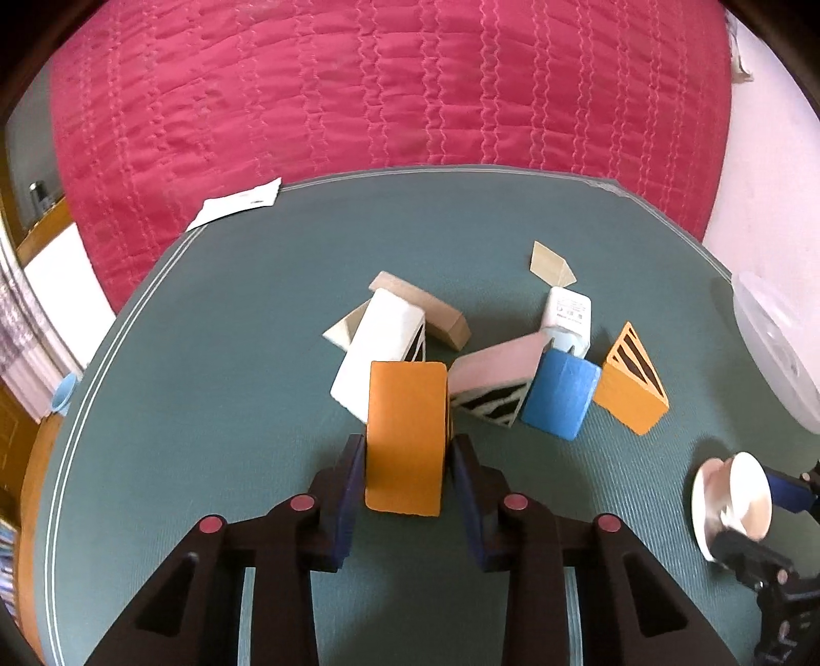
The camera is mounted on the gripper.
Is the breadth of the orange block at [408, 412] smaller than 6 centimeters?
yes
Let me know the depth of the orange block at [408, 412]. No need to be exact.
~11 centimeters
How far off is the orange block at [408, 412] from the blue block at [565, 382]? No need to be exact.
~8 centimeters
